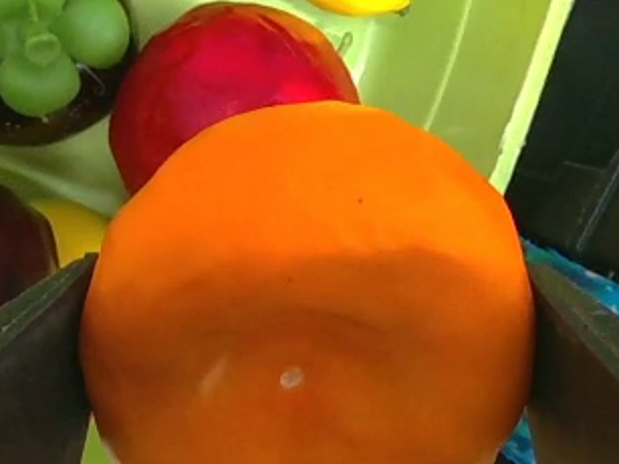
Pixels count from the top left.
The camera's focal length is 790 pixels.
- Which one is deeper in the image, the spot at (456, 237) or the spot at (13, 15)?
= spot at (13, 15)
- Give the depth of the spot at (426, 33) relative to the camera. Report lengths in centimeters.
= 30.3
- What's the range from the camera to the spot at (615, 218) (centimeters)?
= 25.4
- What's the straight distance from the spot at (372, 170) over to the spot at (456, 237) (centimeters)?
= 1.6
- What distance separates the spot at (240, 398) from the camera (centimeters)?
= 11.8
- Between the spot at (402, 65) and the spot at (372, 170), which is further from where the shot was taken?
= spot at (402, 65)
